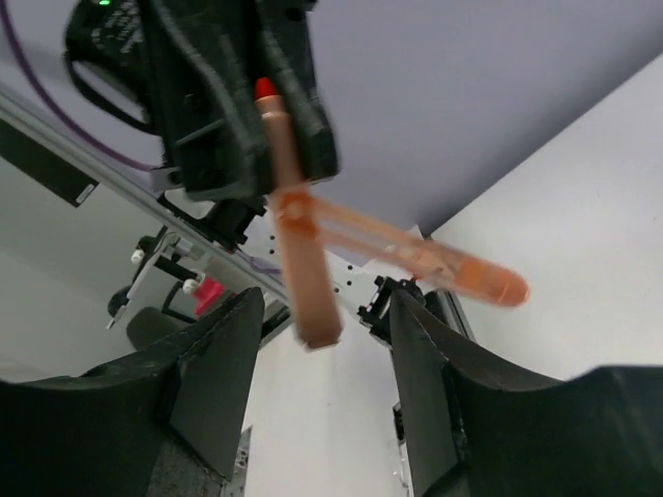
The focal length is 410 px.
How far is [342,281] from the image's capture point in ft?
1.749

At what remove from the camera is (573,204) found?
22.88 inches

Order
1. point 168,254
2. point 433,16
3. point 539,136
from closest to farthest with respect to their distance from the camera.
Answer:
point 433,16 < point 539,136 < point 168,254

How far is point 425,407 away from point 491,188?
0.717 m

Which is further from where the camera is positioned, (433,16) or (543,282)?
(433,16)

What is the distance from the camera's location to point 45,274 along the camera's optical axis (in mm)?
2467

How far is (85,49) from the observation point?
0.724 feet

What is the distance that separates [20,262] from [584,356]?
2935mm

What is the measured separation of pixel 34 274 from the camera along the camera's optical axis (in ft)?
7.960

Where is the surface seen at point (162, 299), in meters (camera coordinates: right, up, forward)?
(-1.142, -0.346, 2.591)

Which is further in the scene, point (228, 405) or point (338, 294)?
point (338, 294)

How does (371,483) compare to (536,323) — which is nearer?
(536,323)

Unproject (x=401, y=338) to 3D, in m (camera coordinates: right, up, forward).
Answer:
(0.018, -0.027, 0.117)

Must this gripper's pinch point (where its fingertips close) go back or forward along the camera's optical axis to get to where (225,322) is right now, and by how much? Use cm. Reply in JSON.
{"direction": "back", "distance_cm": 4.4}

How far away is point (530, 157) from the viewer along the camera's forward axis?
70.9 centimetres

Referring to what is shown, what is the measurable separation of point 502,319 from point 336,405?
1.066 ft

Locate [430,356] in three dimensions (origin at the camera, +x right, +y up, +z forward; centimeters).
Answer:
(1.9, -2.3, 8.4)

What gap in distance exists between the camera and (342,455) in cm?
62.5

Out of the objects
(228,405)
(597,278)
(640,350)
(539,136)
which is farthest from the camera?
(539,136)

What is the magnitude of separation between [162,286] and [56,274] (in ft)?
2.150

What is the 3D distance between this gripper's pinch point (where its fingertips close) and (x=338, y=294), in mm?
387

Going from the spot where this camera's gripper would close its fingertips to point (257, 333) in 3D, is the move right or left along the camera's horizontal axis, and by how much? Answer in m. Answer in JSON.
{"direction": "left", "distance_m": 0.023}

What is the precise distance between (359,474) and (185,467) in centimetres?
58.2

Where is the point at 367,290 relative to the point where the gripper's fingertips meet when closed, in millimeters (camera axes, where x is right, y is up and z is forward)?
(41, -40, 388)

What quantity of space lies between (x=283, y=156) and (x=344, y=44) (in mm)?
607

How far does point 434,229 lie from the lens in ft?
2.737

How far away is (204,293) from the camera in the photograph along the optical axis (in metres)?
1.481
